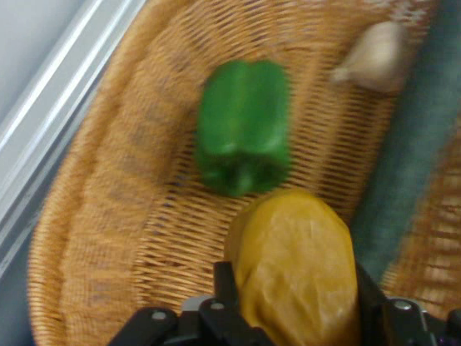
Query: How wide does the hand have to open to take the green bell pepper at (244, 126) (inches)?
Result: It's about 2.3 in across.
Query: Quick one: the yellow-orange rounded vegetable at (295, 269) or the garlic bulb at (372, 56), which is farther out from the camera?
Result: The garlic bulb, it's more distant.
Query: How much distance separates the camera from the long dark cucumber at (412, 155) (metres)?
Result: It's 0.289 m away.
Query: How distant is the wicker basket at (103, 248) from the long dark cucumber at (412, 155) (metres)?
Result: That's roughly 0.204 m.
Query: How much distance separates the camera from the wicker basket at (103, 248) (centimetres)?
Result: 34.5 cm from the camera.
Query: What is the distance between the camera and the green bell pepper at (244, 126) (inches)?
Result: Its depth is about 12.2 in.
